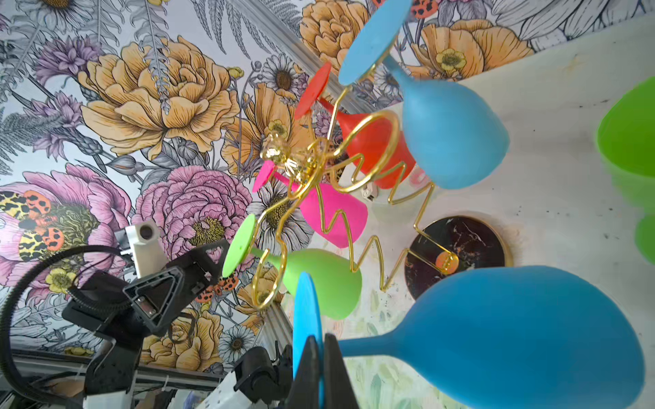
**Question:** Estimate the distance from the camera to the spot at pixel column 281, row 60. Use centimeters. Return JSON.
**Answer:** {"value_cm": 72}

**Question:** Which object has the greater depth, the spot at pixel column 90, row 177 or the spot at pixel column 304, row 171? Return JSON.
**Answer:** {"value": "spot at pixel column 90, row 177"}

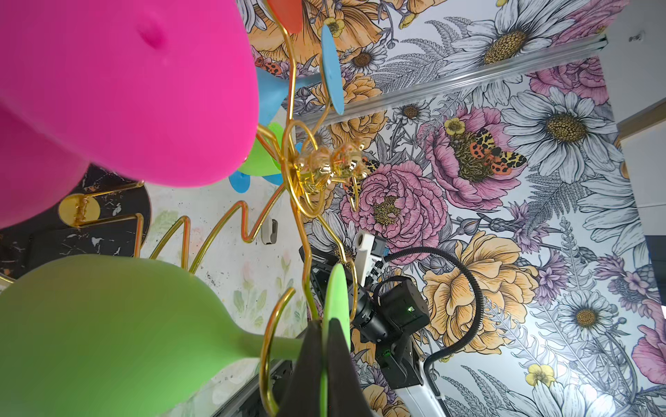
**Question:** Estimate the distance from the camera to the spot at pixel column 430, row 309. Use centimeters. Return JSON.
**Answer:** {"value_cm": 75}

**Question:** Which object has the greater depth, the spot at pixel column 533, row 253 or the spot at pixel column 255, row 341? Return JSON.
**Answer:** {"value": "spot at pixel column 533, row 253"}

